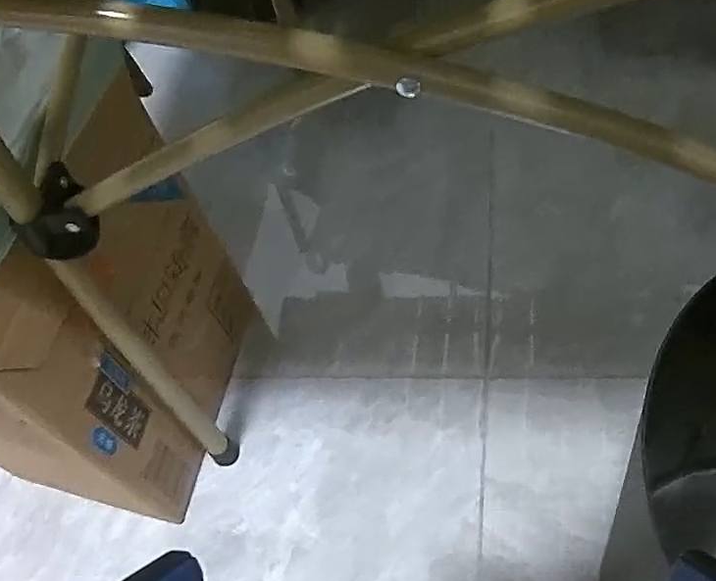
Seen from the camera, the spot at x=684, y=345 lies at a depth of 306 mm.
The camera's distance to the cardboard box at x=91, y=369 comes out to 452 mm.
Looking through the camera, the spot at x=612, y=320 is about 603 mm away.
